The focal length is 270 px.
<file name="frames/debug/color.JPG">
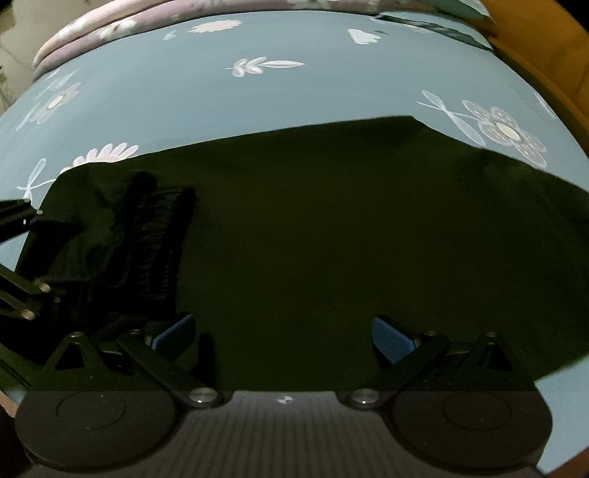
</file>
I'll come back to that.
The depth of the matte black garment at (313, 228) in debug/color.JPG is 193 millimetres.
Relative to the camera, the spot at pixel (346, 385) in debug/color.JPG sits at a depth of 142 millimetres.
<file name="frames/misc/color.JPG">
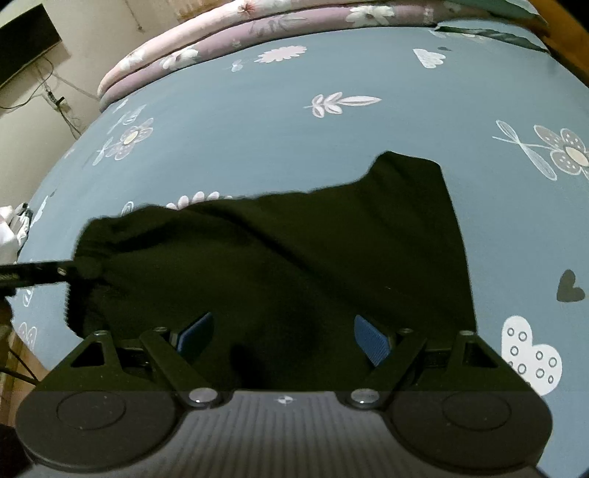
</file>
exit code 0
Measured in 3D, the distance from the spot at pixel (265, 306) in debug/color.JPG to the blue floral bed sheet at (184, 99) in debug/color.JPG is 313 millimetres.
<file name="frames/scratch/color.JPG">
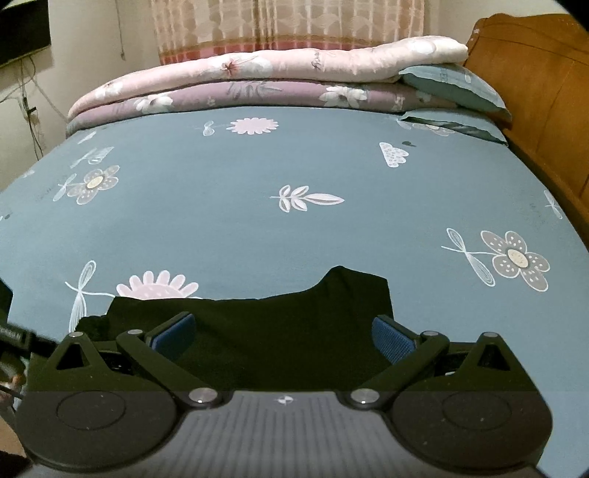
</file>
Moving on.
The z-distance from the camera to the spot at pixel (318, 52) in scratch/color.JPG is 779 millimetres.
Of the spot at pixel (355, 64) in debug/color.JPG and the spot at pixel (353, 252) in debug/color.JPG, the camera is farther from the spot at pixel (355, 64) in debug/color.JPG.
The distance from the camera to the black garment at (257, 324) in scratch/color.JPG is 291 millimetres.
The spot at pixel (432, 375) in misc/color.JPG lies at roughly 62 millimetres from the camera.
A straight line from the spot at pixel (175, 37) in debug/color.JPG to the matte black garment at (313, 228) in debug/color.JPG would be 726 millimetres long.
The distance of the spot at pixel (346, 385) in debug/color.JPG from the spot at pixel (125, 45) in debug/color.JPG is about 1038 millimetres.
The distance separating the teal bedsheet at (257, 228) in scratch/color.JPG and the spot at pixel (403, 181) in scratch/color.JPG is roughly 311 millimetres.
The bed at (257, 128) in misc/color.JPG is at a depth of 409 millimetres.
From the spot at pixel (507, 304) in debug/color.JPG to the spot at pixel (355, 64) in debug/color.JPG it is 403 millimetres.
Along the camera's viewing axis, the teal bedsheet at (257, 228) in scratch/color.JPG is 419 millimetres out.
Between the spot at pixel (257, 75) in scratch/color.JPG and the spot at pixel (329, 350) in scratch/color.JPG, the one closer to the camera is the spot at pixel (329, 350) in scratch/color.JPG.
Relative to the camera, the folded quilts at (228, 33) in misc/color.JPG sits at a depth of 764 millimetres.
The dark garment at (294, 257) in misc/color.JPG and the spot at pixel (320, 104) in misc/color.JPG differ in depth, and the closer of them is the dark garment at (294, 257) in misc/color.JPG.
